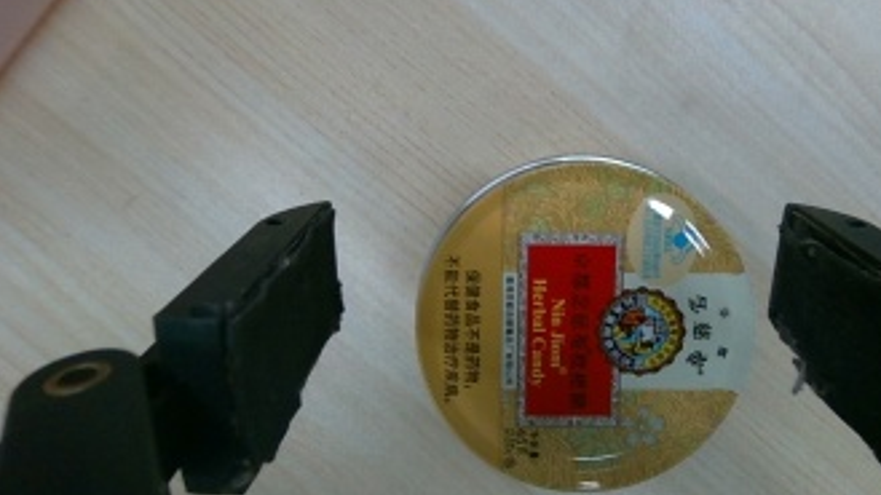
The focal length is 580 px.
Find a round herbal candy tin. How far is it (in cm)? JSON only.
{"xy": [587, 311], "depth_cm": 11.8}
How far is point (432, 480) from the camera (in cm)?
14.6
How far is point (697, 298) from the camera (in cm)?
11.9
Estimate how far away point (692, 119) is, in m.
0.140
